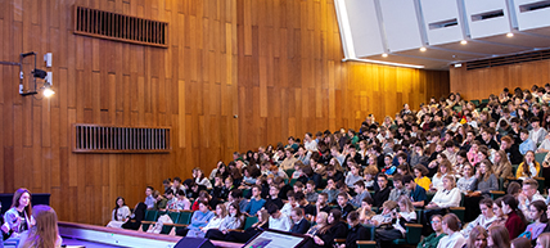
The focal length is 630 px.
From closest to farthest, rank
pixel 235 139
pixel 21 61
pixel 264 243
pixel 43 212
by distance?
1. pixel 43 212
2. pixel 264 243
3. pixel 21 61
4. pixel 235 139

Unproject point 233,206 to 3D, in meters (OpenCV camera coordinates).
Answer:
(-0.53, 1.08, 8.26)

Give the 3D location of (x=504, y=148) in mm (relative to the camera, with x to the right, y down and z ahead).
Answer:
(3033, 318, 8010)

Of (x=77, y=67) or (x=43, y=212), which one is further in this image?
(x=77, y=67)

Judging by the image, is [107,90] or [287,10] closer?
[107,90]

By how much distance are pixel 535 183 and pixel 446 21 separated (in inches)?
319

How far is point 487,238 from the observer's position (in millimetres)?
4430

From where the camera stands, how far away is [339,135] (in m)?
13.4

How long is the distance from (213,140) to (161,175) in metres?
1.44

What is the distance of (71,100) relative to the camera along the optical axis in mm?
11500

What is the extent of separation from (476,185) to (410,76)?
34.3ft

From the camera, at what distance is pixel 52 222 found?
462 cm

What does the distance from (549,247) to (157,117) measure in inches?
380

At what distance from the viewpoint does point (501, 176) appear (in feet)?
23.5

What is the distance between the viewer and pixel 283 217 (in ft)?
24.5

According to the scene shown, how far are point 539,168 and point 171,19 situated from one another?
26.7ft

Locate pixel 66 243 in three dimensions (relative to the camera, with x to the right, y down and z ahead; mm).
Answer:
(-3060, 1780, 9655)

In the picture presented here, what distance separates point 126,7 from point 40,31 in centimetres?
173

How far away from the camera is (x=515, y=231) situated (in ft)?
16.6

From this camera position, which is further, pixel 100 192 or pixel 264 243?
pixel 100 192

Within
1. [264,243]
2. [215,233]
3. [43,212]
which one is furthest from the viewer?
[215,233]

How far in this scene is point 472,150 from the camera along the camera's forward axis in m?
7.71

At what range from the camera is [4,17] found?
10.8 metres
